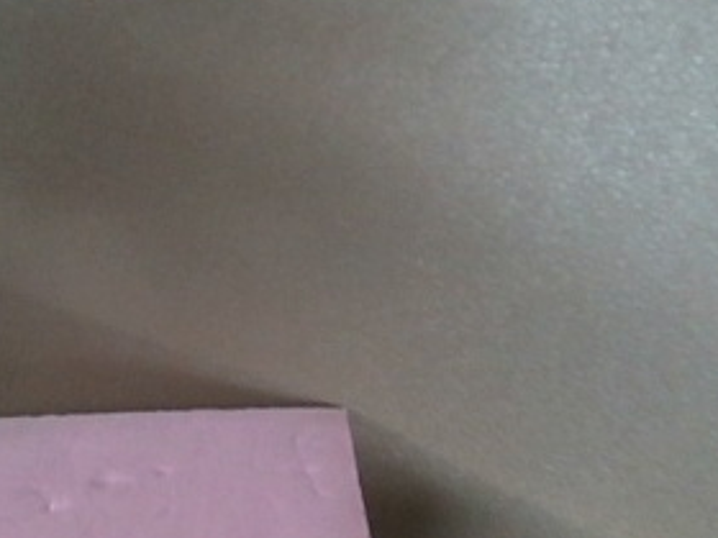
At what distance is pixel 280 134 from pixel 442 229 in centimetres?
2.6

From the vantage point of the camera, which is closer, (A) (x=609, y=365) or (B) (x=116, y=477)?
(B) (x=116, y=477)

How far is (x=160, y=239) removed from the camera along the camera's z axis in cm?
14.1

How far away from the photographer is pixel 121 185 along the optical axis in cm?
13.8

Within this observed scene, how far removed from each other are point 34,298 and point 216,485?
4.2cm

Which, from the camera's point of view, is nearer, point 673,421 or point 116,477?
point 116,477

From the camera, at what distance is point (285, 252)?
14.2 centimetres

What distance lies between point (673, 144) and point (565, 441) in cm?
4.5

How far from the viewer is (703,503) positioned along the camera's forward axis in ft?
0.503

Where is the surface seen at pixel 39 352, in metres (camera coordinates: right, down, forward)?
(-0.048, 0.013, 0.144)

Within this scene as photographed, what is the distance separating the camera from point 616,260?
0.144 metres

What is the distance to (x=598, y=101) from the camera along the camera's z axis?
139mm

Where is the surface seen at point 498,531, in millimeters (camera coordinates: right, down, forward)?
(20, 39, 153)

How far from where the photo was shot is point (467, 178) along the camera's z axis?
140 mm

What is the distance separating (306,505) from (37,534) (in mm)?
32

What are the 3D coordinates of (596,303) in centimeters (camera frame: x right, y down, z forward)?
(3.3, 0.5, 14.5)

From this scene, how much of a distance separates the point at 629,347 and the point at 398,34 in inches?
2.17

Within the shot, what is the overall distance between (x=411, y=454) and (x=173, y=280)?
0.143 feet

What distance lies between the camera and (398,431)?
149 millimetres

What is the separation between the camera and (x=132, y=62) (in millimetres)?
135
